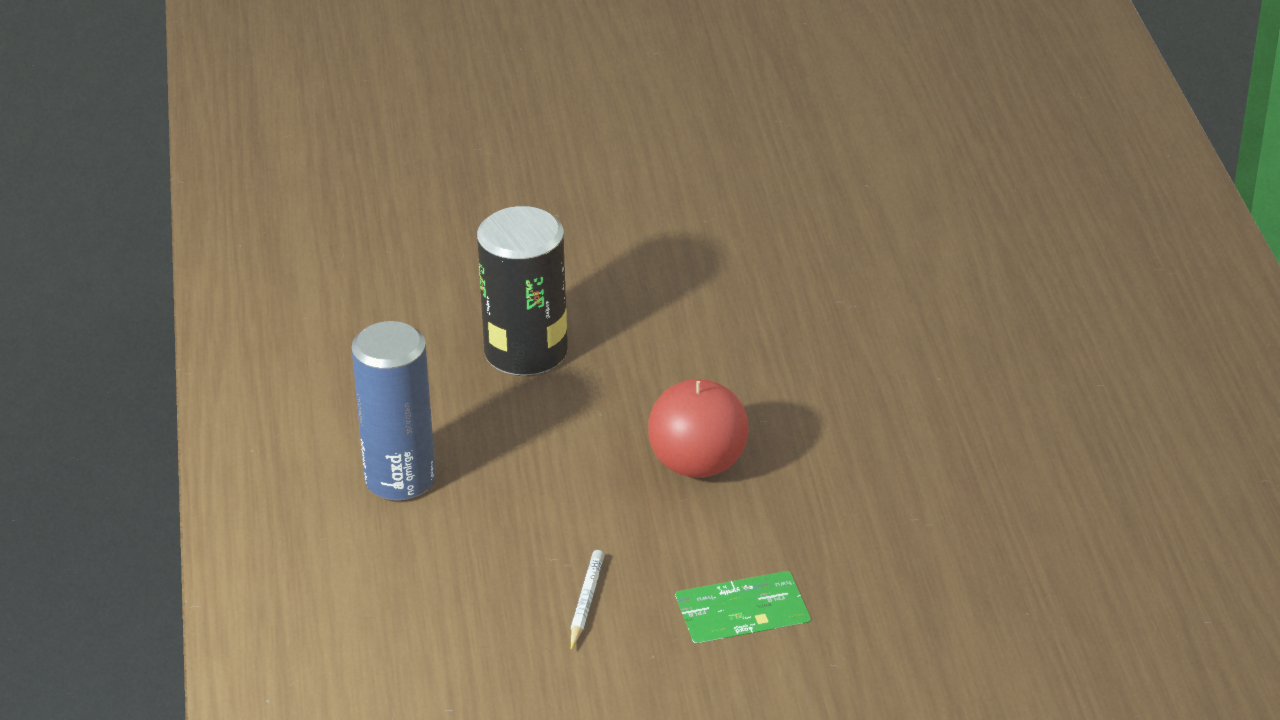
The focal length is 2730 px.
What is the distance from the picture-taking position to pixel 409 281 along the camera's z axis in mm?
2243

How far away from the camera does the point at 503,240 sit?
2079 mm

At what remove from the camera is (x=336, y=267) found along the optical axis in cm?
225.9

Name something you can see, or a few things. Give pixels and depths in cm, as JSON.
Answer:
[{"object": "pencil", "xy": [586, 595], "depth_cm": 193.7}, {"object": "can", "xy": [394, 410], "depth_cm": 197.1}]

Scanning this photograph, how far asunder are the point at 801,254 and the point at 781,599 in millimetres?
415

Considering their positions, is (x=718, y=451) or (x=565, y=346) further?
(x=565, y=346)

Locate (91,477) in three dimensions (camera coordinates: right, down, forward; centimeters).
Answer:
(-68.1, 14.6, 339.4)

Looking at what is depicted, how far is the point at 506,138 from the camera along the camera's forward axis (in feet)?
7.891

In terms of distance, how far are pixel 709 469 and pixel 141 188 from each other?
204.0cm

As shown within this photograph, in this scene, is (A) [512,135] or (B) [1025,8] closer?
(A) [512,135]

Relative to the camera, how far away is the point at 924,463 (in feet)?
6.748

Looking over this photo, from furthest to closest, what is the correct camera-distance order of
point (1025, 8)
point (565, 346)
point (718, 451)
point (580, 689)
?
point (1025, 8) > point (565, 346) > point (718, 451) > point (580, 689)

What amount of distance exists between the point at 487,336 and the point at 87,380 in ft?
5.021

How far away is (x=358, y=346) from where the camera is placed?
195.9cm

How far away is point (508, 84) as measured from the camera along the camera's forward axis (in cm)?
247.4

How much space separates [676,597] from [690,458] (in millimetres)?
116

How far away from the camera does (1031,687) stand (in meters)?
1.872

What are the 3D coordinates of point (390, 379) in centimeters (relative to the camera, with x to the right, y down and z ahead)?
(-17.8, 1.4, 195.3)
